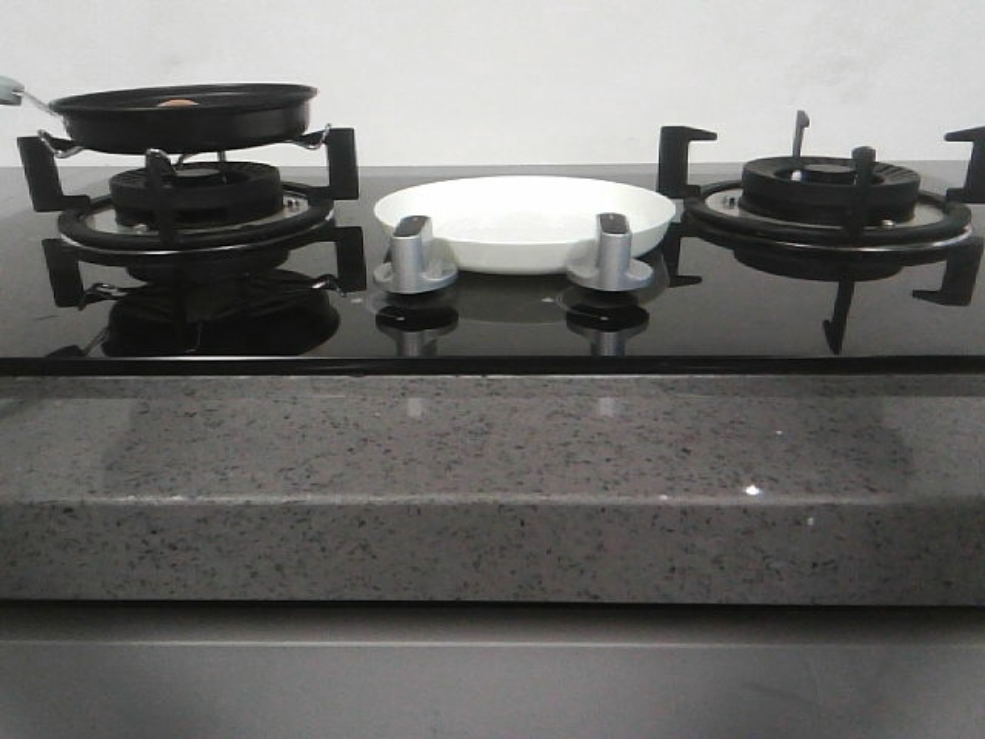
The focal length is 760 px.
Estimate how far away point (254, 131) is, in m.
0.455
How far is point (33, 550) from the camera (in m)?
0.241
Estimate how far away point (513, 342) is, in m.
0.864
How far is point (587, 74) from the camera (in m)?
0.752
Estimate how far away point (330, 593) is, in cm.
24.5
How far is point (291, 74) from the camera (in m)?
0.761
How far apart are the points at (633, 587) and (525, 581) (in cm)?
3.5
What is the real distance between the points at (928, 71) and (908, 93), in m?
0.026
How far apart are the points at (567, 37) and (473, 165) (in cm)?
15.3
